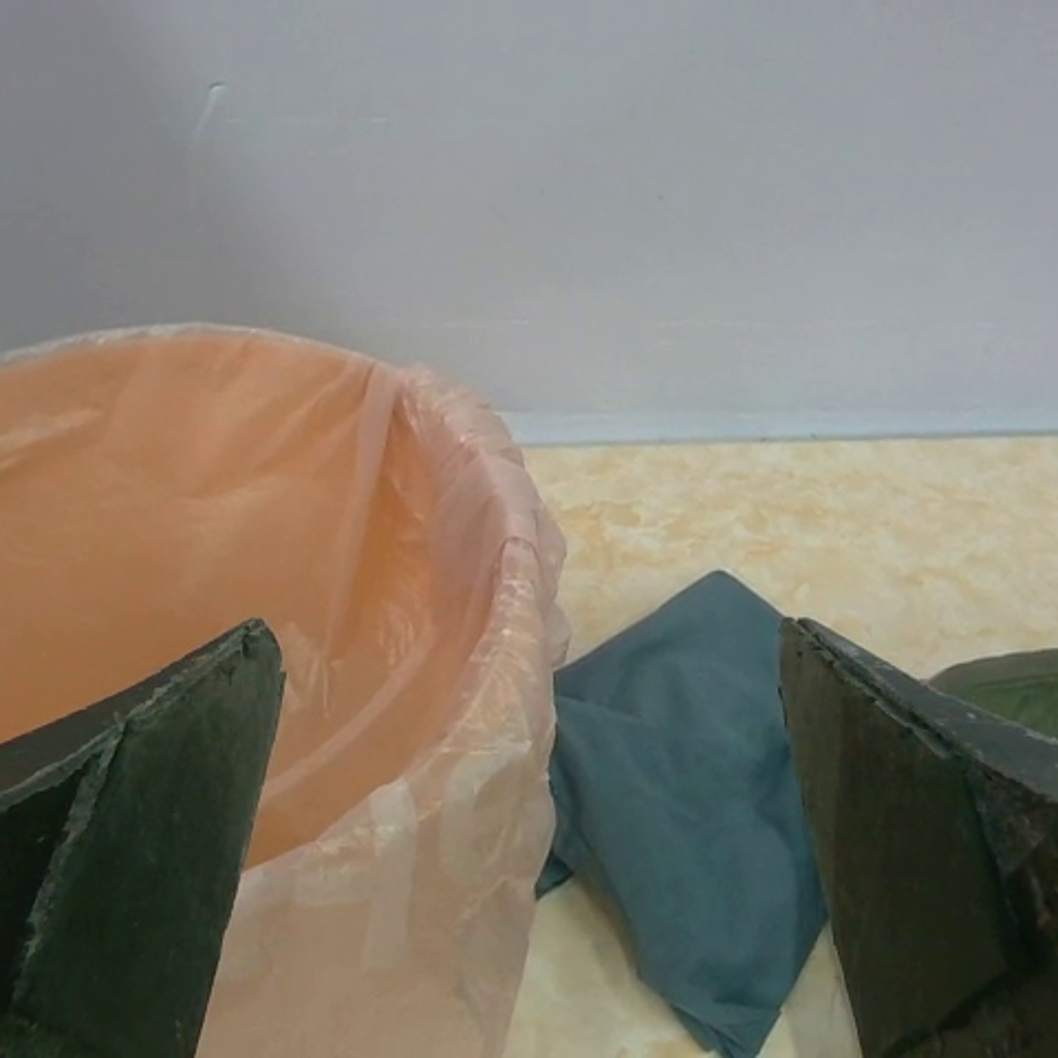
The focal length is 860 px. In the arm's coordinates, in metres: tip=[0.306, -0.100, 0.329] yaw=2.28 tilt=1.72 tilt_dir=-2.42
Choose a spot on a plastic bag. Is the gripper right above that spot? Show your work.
Plastic bag: at (45, 523)
Where the gripper would land: below the image
Offset right in the image ≈ -0.187 m
Offset up in the image ≈ 0.155 m
Image right, in the arm's axes = (cos(yaw), sin(yaw)) = (cos(2.28), sin(2.28)) = (-0.651, 0.759)
Image up, in the arm's axes = (-sin(yaw), cos(yaw)) = (-0.759, -0.651)
Move = offset right · image right + offset up · image up = -0.187 · (-0.651, 0.759) + 0.155 · (-0.759, -0.651) = (0.004, -0.243) m
Target = tip + move = (0.306, -0.100) + (0.004, -0.243) = (0.310, -0.343) m
Length of the move = √(0.004² + (-0.243)²) = 0.243 m
Lined up (within 0.02 m)? 0.243 ≥ 0.02, so no
